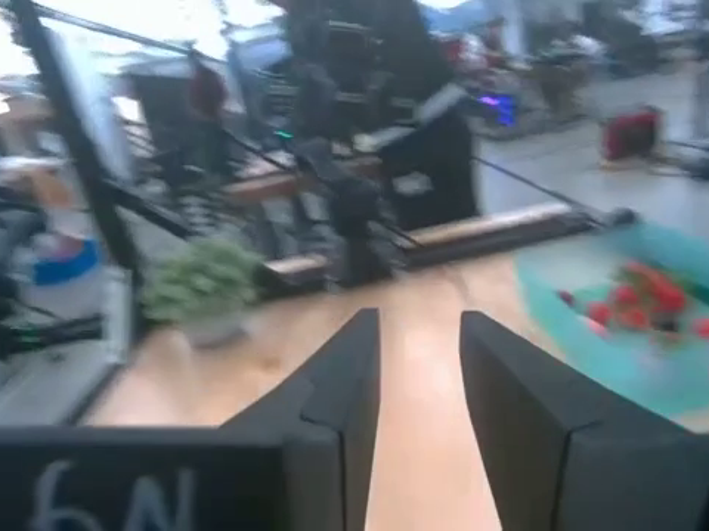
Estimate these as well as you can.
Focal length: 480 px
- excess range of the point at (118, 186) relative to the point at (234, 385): 16.4 centimetres.
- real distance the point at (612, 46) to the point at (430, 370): 495.2 centimetres.
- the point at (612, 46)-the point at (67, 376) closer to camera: The point at (67, 376).
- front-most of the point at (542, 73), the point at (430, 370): The point at (430, 370).
